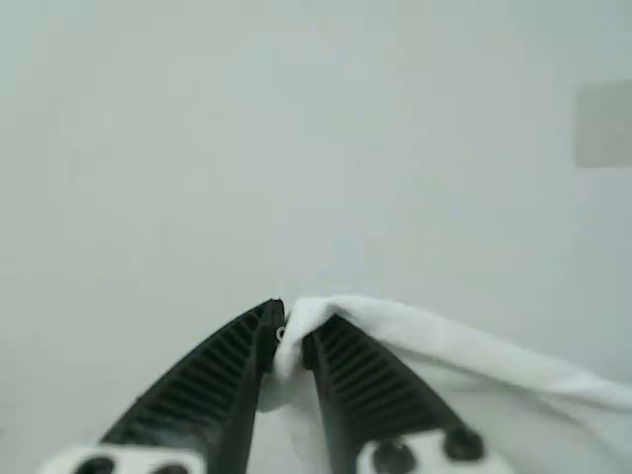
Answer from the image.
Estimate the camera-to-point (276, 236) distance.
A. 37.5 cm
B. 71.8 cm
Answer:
A.
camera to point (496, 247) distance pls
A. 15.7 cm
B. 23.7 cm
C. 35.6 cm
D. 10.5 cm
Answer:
C.
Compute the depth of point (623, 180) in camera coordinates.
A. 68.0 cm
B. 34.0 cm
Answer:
B.
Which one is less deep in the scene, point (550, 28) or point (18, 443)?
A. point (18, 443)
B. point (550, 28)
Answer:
B.
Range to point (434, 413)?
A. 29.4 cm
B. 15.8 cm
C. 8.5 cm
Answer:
C.
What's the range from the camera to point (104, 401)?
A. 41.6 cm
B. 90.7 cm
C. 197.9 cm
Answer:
A.
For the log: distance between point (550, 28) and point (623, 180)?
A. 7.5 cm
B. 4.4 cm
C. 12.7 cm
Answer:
C.
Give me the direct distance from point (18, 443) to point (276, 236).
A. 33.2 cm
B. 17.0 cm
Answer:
A.
